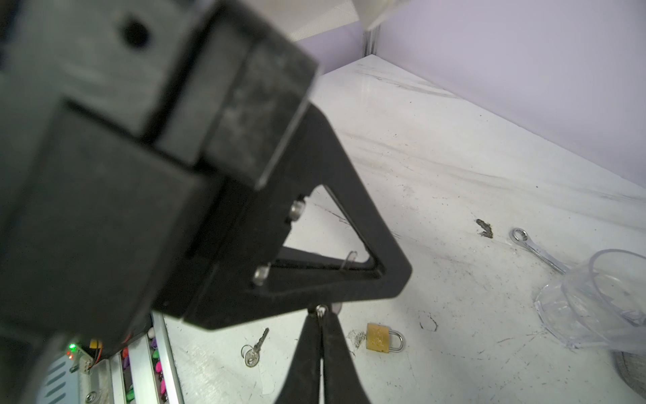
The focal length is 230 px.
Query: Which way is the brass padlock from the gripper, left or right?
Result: Right.
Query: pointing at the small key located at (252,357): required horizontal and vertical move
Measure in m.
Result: Left: 0.074 m, down: 0.184 m.
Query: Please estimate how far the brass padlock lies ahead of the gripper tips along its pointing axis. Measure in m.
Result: About 0.102 m.
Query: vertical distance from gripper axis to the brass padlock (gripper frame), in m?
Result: Down: 0.163 m.
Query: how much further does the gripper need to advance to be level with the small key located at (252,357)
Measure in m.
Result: About 0.094 m.
